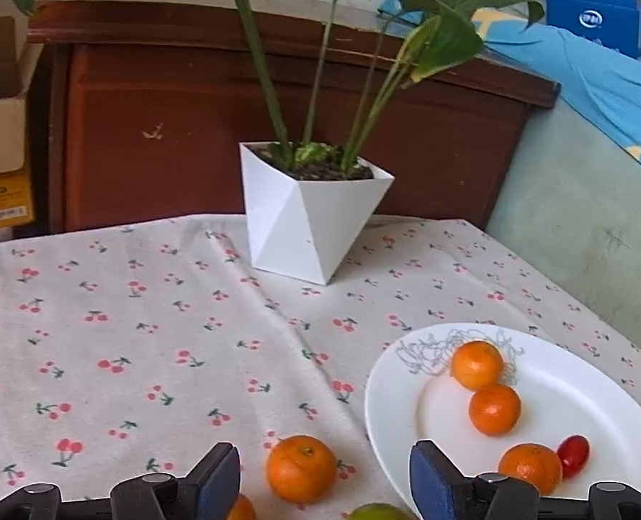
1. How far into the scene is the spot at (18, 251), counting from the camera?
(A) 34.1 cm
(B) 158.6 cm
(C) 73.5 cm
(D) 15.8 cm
(A)
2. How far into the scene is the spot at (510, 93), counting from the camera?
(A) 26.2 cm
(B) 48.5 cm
(B)
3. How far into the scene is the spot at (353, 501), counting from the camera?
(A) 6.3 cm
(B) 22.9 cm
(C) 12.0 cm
(B)
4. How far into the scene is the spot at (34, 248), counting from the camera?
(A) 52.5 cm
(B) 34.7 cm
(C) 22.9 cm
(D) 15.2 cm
(B)
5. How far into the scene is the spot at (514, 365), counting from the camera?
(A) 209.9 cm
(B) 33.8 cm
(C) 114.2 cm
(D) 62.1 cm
(B)
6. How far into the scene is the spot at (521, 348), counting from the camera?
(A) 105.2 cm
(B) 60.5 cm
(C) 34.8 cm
(C)
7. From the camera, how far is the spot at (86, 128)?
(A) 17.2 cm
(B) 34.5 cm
(B)
